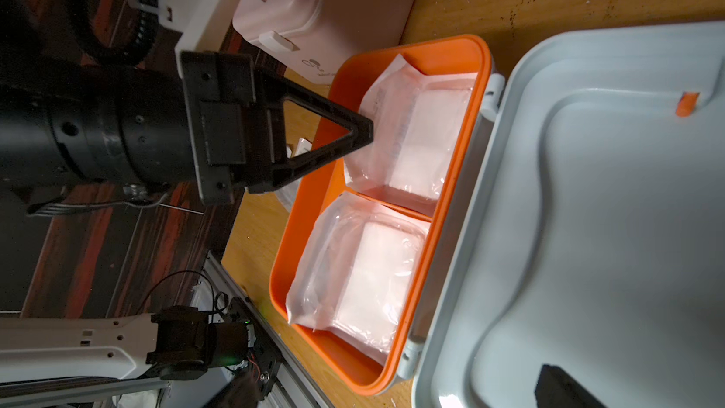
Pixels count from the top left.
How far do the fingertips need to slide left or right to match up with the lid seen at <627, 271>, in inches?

Right by 4.3 inches

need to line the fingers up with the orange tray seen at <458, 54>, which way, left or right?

Right

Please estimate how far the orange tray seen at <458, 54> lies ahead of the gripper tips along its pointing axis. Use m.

0.154 meters

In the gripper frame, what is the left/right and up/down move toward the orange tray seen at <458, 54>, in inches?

Right by 1.6 inches / up by 3.6 inches

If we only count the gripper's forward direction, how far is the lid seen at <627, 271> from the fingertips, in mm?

50 millimeters

